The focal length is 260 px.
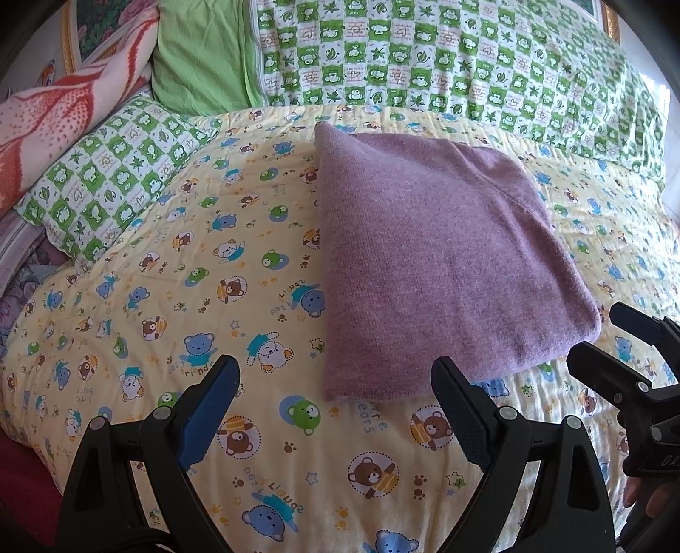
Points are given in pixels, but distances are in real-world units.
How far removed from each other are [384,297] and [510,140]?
0.490m

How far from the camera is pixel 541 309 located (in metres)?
0.161

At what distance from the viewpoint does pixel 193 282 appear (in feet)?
0.829

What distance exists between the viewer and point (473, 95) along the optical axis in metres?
0.361

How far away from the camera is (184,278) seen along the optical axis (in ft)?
0.838

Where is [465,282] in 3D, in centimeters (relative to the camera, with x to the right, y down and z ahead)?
(9.4, -0.3, 17.3)

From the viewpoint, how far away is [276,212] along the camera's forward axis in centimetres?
31.1

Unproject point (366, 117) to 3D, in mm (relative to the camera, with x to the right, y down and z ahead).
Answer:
(58, -312, 413)

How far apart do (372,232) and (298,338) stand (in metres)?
0.103

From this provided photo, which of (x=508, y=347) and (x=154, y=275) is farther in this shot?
(x=154, y=275)

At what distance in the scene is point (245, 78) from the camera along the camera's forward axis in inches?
15.47

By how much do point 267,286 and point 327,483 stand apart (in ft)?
0.585

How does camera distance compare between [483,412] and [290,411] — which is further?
[290,411]

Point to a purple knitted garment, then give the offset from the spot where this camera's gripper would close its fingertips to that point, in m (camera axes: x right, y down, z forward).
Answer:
(438, 260), offset (0.074, -0.053, 0.048)

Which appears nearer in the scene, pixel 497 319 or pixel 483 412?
pixel 483 412

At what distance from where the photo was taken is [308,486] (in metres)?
0.134

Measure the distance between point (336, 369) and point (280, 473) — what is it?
8.4cm

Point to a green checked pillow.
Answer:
[111,183]

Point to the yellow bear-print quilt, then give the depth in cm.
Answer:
[179,272], 26.2 cm

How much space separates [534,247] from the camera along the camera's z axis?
0.597 feet
